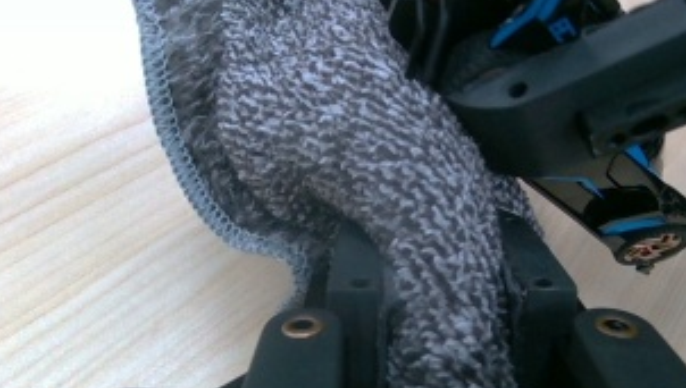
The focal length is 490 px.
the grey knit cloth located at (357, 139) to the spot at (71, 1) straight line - 23.0 cm.
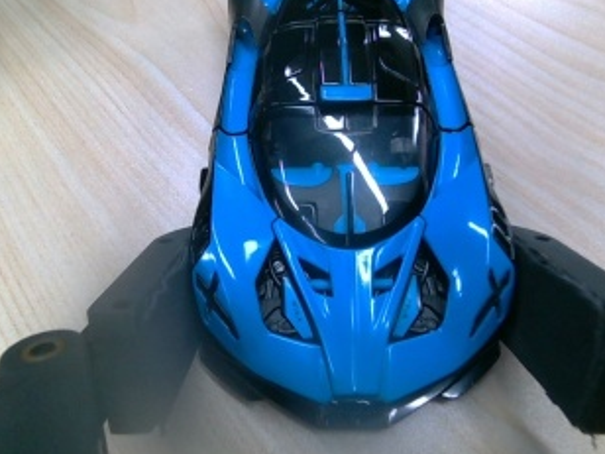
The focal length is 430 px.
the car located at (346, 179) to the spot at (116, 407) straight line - 5.3 cm.
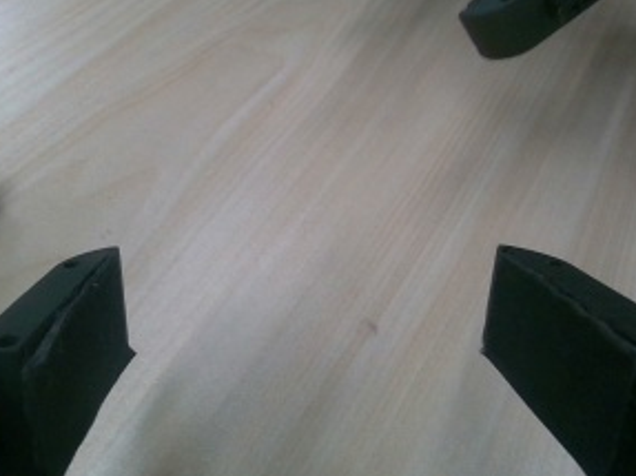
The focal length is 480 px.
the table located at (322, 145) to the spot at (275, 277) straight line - 5.7 cm.
